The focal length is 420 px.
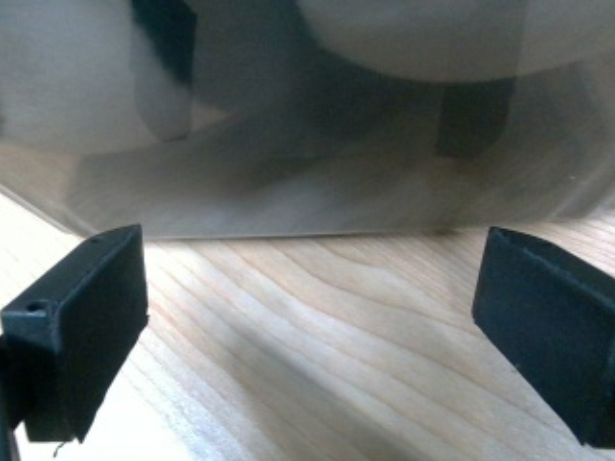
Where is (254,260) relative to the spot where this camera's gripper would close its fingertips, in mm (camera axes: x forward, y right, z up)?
(23, -16, -3)

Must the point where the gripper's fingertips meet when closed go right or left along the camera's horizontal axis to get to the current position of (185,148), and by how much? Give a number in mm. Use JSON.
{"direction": "left", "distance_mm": 22}

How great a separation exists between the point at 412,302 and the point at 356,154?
0.191ft

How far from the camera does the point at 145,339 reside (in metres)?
0.13

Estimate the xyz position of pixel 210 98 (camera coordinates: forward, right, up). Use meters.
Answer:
(0.068, -0.016, 0.022)

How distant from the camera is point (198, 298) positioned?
0.431 ft

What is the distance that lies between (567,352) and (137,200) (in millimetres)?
92

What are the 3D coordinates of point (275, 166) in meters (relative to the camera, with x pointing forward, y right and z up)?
(0.085, -0.007, 0.013)

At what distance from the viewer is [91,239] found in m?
0.08

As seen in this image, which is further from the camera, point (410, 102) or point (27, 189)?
point (27, 189)

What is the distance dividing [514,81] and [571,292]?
35mm

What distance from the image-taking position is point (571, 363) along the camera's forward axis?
0.236 ft

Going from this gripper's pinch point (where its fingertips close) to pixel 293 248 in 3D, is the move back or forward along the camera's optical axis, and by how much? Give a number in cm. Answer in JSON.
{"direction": "forward", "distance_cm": 2.4}

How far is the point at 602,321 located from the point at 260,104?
0.06 m

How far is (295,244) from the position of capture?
13.7 centimetres

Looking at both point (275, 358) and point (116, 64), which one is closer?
point (116, 64)

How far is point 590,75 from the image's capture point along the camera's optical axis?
0.07 metres

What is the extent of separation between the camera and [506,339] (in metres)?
0.09

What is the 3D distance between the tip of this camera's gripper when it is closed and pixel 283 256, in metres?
0.02

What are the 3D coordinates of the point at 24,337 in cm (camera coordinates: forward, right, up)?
(5.8, -4.2, -1.6)

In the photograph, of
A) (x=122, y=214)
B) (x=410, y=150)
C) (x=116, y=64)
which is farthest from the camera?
(x=122, y=214)

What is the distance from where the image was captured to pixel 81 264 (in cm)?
7.1

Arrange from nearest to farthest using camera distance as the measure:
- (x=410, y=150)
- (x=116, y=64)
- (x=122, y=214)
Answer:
(x=116, y=64)
(x=410, y=150)
(x=122, y=214)

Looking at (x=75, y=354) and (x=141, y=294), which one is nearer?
(x=75, y=354)

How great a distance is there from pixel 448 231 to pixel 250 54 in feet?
0.31

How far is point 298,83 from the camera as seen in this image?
0.07 meters

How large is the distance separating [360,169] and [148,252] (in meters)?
0.09
